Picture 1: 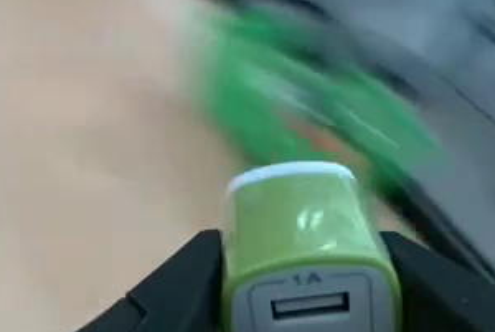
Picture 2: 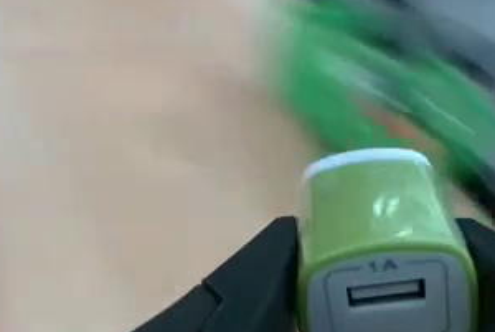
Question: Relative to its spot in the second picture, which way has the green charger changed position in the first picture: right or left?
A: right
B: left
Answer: B

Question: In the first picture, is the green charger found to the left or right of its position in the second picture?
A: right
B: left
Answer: B

